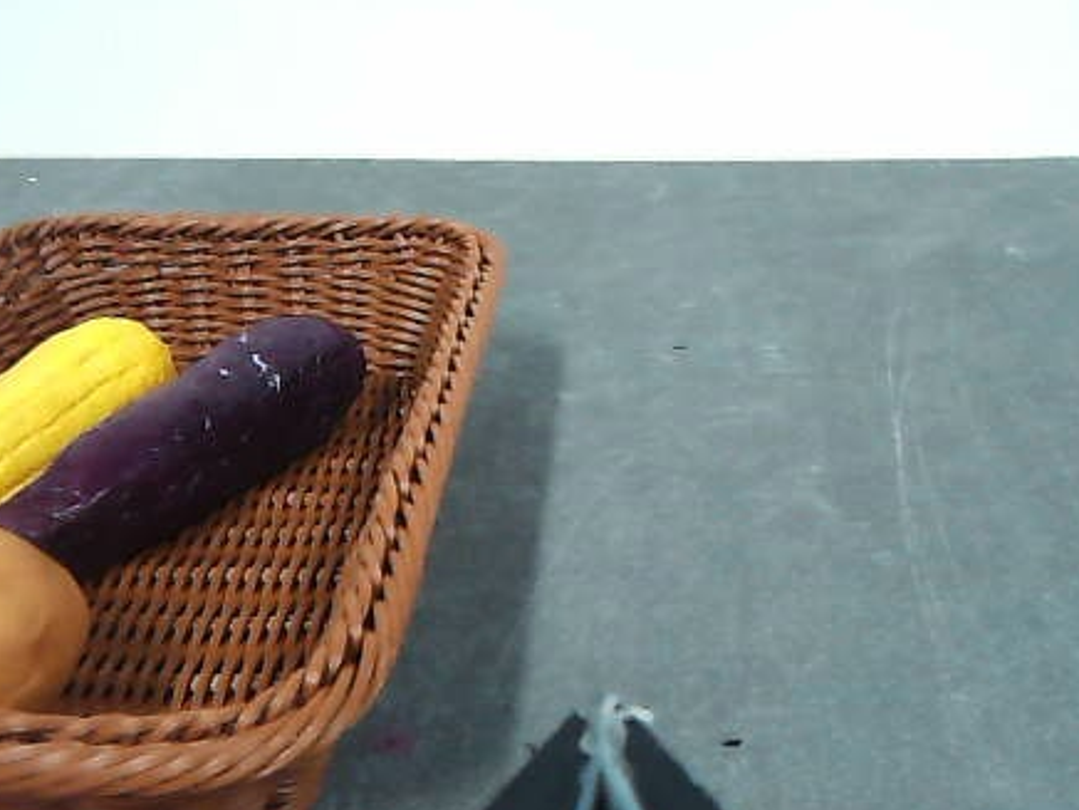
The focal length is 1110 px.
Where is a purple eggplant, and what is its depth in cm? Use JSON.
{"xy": [273, 390], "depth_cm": 34.9}
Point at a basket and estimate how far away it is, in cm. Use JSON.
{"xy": [243, 642], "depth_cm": 31.0}
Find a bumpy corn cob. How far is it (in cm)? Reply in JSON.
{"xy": [3, 437], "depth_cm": 31.9}
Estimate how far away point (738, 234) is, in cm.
60.6
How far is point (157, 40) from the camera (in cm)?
67.0
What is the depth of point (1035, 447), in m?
0.42
